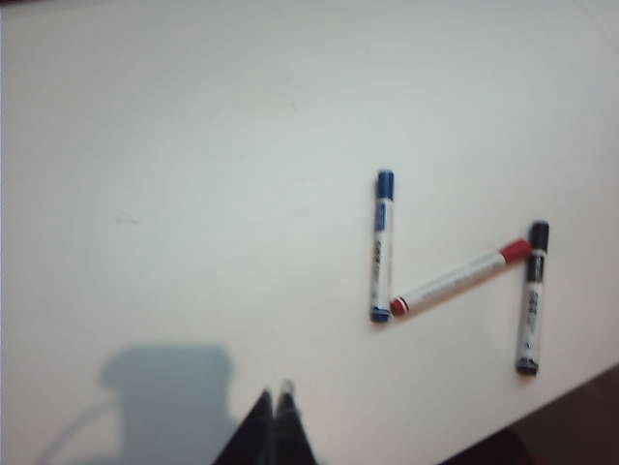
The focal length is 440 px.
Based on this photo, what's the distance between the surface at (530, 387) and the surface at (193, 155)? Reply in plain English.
Taking depth into account, the surface at (530, 387) and the surface at (193, 155) are 36.1 cm apart.

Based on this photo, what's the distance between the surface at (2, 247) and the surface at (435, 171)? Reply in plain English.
Taking depth into account, the surface at (2, 247) and the surface at (435, 171) are 39.2 cm apart.

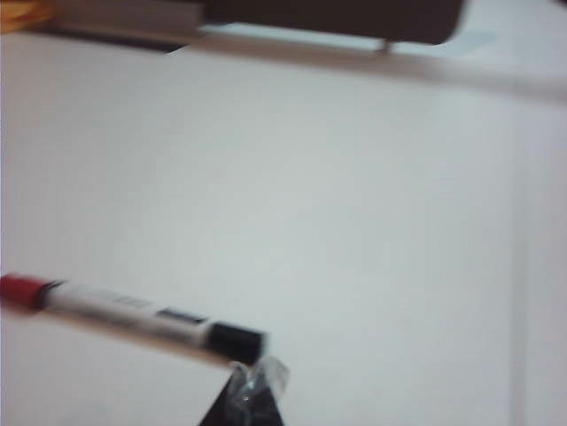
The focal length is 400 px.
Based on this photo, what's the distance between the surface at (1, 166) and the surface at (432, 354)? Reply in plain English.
Taking depth into account, the surface at (1, 166) and the surface at (432, 354) are 40.9 cm apart.

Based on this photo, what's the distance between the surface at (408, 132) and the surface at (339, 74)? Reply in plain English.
Taking depth into account, the surface at (408, 132) and the surface at (339, 74) are 18.8 cm apart.

